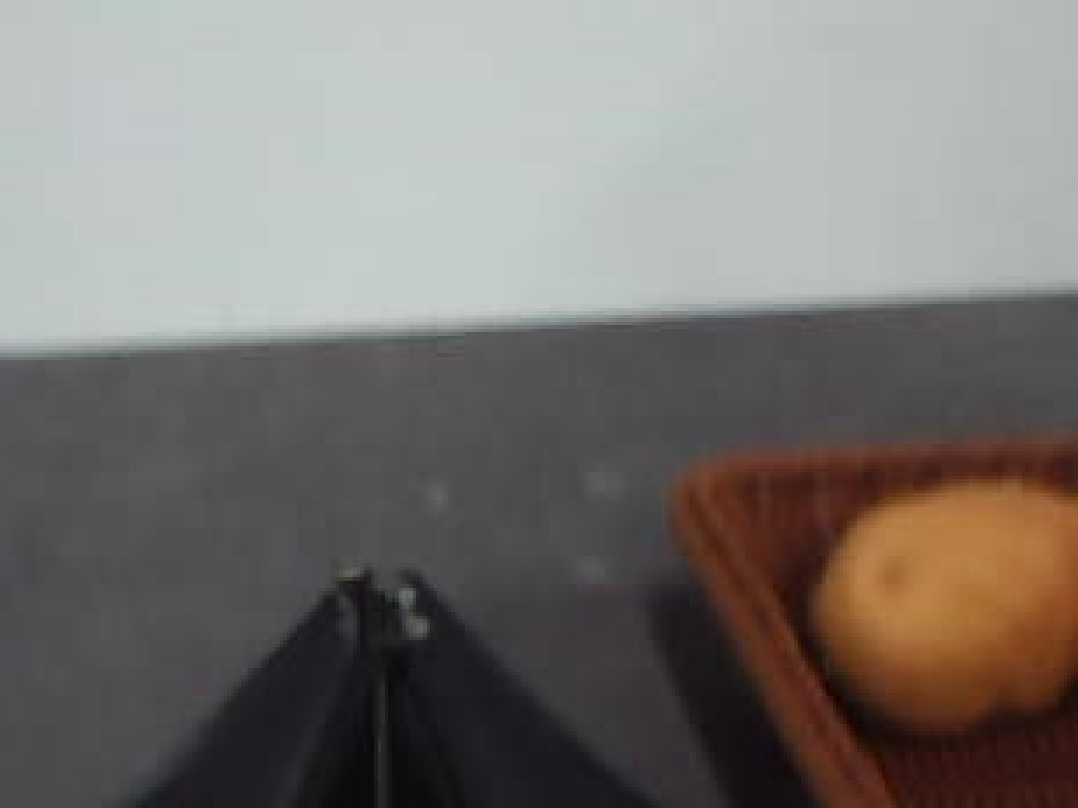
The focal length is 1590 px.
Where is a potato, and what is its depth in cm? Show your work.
Position in the image: (971, 599)
Edge pixels: (947, 488), (1003, 712)
Size in the image = √((1003 − 947)² + (712 − 488)²) = 231 px
Physical size ≈ 6.1 cm
Depth = focal length × physical size ÷ size in the image = 1590 × 6.1 ÷ 231 = 42.0 cm
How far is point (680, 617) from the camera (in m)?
0.523
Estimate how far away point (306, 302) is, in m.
0.785
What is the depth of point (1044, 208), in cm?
80.4
